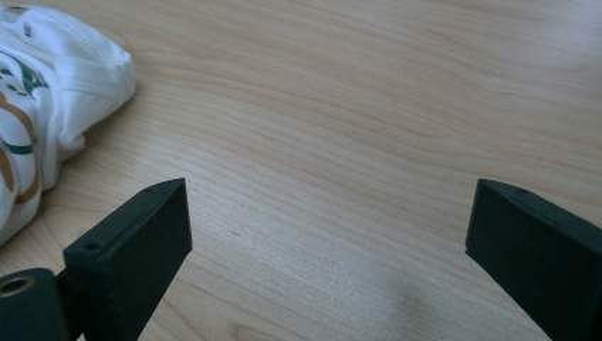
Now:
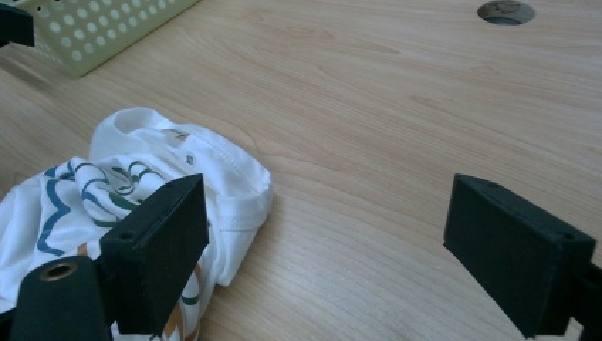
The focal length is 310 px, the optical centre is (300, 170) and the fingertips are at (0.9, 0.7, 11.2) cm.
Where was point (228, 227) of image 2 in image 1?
[66, 86]
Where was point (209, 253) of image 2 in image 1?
[43, 107]
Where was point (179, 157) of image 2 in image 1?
[16, 30]
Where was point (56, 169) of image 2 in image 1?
out of view
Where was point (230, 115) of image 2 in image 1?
[102, 20]
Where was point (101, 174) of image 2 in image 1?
out of view
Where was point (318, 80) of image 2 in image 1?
out of view
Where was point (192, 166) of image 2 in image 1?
[30, 38]
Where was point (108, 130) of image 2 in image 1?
out of view
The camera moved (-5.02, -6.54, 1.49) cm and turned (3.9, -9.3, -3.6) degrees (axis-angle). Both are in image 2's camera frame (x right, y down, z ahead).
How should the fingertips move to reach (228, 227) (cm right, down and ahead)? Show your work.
Match in image 1: (66, 86)
Lens distortion: small
With the camera's turn undone = (66, 86) rotated by (-3.9, 9.3, 3.6) degrees = (144, 104)
Disparity in y = 104 − 227 = -123 px
Pixels from centre = 104 − 170 = -66 px
Depth = (focal length × move down − pixels from centre × move ahead) ÷ disparity = (310 × (-6.54) − (-66) × 1.49) ÷ (-123) = (-2027.4 − (-98.34)) ÷ (-123) = -1929.06 ÷ (-123) = 15.7 cm
Right of the camera = (x − centre x) × depth ÷ focal length = (228 − 300) × 15.7 ÷ 310 = -3.6 cm
Down from the camera = (y − centre y) × depth ÷ focal length = (227 − 170) × 15.7 ÷ 310 = 2.9 cm
From the fingertips = (right, down, depth) − fingertips = (-3.6, 2.9, 15.7) − (0.9, 0.7, 11.2) = (-4.5, 2.2, 4.5) cm
Would the fingertips close on that exact spot? no
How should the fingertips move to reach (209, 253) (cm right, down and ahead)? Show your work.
Match in image 1: (43, 107)
Lens distortion: small
With the camera's turn undone = (43, 107) rotated by (-3.9, 9.3, 3.6) degrees = (124, 122)
Disparity in y = 122 − 253 = -131 px
Pixels from centre = 122 − 170 = -48 px
Depth = (focal length × move down − pixels from centre × move ahead) ÷ disparity = (310 × (-6.54) − (-48) × 1.49) ÷ (-131) = (-2027.4 − (-71.52)) ÷ (-131) = -1955.88 ÷ (-131) = 14.9 cm
Right of the camera = (x − centre x) × depth ÷ focal length = (209 − 300) × 14.9 ÷ 310 = -4.4 cm
Down from the camera = (y − centre y) × depth ÷ focal length = (253 − 170) × 14.9 ÷ 310 = 4.0 cm
From the fingertips = (right, down, depth) − fingertips = (-4.4, 4.0, 14.9) − (0.9, 0.7, 11.2) = (-5.3, 3.3, 3.7) cm
Would the fingertips close on that exact spot? no
